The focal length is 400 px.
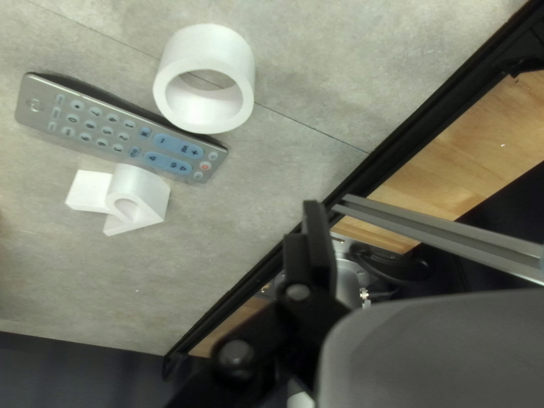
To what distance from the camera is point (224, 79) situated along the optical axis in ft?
1.014

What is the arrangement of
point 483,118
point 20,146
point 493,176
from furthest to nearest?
1. point 493,176
2. point 20,146
3. point 483,118

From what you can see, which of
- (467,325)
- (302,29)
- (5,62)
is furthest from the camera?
(5,62)

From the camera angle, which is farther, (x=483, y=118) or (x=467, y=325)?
(x=483, y=118)

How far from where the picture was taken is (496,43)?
0.276 metres

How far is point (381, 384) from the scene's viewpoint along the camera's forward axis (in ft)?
0.230

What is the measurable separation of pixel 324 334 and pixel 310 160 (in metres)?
0.289

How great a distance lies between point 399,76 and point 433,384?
10.94 inches

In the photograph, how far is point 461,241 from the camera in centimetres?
26.2

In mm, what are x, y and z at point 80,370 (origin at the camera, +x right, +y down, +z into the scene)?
(-377, 330, 814)

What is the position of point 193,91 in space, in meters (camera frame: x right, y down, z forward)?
(-0.060, -0.086, 0.317)

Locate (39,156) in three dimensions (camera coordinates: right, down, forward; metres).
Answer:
(-0.207, -0.042, 0.374)

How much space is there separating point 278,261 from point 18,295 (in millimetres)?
378

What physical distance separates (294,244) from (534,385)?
0.267 feet

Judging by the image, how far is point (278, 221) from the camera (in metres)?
0.450

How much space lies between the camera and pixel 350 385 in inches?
2.78

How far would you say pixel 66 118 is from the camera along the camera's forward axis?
30.5 centimetres

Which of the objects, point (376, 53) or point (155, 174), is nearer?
point (376, 53)

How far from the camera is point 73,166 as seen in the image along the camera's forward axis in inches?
15.08

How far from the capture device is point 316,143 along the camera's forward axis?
359 mm

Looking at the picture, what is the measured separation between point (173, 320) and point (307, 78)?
0.487 m

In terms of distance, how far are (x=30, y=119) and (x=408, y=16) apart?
0.275 meters

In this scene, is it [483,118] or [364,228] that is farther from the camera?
[364,228]
